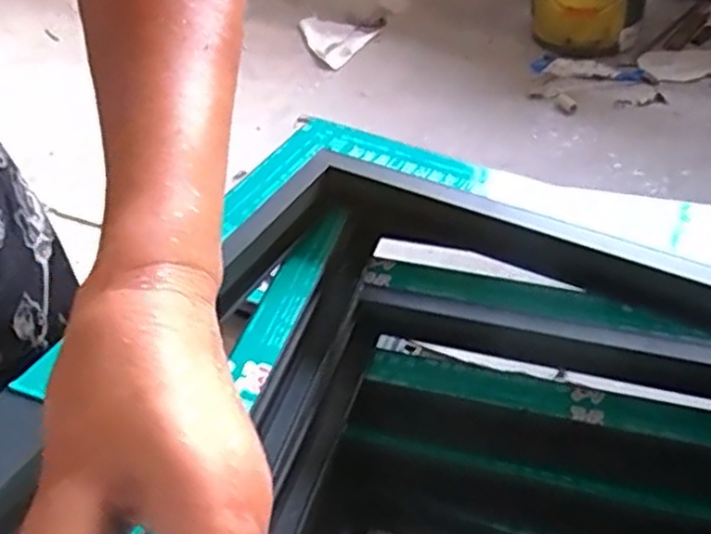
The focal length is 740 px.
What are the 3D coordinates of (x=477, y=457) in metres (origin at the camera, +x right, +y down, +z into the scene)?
(0.132, 0.203, 0.789)

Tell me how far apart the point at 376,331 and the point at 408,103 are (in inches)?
42.23

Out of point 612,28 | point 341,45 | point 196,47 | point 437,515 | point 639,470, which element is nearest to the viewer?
point 196,47

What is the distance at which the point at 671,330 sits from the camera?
2.323 feet

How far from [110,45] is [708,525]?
71.0 centimetres

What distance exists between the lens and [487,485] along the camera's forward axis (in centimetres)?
79.5

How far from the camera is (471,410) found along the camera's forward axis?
77.6 centimetres

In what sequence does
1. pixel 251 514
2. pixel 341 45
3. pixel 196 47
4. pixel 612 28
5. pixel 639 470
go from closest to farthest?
1. pixel 251 514
2. pixel 196 47
3. pixel 639 470
4. pixel 612 28
5. pixel 341 45

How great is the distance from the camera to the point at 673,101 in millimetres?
1580

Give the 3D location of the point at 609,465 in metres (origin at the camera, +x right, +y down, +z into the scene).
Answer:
(0.260, 0.203, 0.746)

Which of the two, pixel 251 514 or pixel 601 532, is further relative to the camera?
pixel 601 532

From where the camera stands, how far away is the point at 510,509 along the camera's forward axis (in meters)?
0.792

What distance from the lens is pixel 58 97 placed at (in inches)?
94.78

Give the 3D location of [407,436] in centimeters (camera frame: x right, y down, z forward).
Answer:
(5.9, 18.6, 81.2)

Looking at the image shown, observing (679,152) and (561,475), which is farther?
(679,152)

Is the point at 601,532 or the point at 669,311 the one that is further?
the point at 601,532

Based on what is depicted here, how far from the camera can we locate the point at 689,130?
59.23 inches

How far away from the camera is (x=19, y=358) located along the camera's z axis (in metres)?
0.636

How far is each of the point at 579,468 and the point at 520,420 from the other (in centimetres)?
8.0

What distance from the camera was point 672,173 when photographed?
1.408 metres

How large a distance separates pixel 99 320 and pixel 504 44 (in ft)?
5.728

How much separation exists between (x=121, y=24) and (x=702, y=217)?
618 millimetres

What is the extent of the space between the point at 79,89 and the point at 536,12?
1475 mm
